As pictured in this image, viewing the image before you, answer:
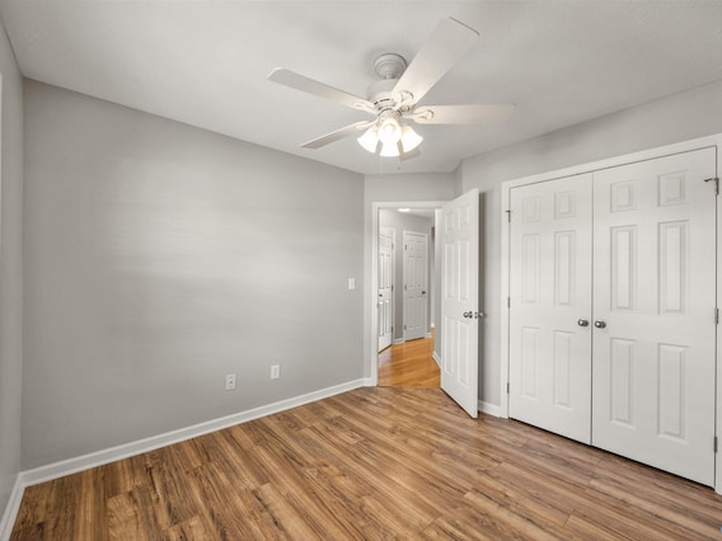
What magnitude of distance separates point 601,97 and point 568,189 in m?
0.66

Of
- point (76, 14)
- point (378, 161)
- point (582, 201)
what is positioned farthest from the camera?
point (378, 161)

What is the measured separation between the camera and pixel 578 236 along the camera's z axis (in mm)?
2526

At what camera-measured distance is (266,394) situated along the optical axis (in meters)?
3.06

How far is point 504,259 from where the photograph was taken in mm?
2958

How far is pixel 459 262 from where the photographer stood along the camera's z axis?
3.24 m

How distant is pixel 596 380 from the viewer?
2.42m

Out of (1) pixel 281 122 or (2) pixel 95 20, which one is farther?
(1) pixel 281 122

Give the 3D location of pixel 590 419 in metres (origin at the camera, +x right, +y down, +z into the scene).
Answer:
(1.69, 1.10, 2.44)

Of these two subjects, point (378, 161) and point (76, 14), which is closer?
point (76, 14)

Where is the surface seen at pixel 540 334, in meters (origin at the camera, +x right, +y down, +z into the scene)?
(1.48, 0.53, 2.72)

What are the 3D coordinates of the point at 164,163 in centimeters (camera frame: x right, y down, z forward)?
(-146, -80, 252)

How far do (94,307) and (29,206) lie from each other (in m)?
0.70

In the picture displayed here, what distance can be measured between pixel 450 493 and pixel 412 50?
244 centimetres

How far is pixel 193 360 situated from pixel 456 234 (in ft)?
8.46

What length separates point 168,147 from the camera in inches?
99.7

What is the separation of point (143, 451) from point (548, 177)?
368 cm

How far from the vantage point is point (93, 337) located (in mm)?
2226

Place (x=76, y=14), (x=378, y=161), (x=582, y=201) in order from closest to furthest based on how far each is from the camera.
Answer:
1. (x=76, y=14)
2. (x=582, y=201)
3. (x=378, y=161)

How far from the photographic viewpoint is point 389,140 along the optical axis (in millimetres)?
1703

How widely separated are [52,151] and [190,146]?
2.67ft

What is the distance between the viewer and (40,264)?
6.76 feet

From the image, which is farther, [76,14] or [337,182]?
[337,182]
